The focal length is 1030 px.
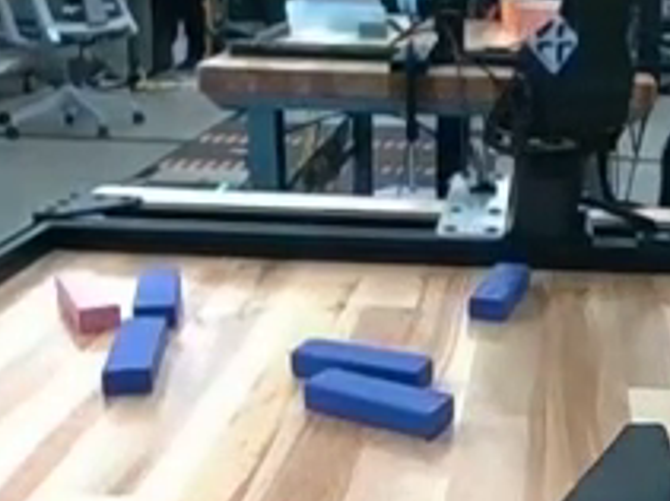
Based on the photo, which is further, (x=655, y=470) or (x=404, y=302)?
(x=404, y=302)

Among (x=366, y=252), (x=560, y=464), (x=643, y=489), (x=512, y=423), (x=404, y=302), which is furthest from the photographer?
(x=366, y=252)

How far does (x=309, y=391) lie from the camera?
1.807 ft

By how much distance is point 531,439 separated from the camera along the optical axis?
503mm

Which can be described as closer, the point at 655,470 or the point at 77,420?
the point at 655,470

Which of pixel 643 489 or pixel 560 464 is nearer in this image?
pixel 643 489

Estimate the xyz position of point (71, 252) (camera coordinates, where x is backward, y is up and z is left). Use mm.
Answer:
(-817, -2, 184)

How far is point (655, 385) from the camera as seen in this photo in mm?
556

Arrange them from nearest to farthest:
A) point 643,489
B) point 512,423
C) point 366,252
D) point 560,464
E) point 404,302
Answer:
point 643,489 < point 560,464 < point 512,423 < point 404,302 < point 366,252

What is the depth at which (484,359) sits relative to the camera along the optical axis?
1.978 feet

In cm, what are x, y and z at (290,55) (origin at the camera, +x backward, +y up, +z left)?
(-199.4, 35.9, 6.9)

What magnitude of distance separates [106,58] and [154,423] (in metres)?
5.21

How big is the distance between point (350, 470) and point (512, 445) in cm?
8.0

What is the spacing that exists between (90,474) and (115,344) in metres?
0.12

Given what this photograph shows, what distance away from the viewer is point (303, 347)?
59.0cm

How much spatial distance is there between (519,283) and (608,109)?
0.465 ft

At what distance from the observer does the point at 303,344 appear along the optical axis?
596 millimetres

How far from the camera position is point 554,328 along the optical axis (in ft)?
2.11

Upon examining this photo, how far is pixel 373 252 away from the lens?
0.78 meters

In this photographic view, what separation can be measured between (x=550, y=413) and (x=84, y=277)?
338mm

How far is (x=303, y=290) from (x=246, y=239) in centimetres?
9.2

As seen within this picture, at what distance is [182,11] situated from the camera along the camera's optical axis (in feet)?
17.39

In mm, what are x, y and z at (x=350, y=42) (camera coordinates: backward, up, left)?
(-2107, 410, -42)
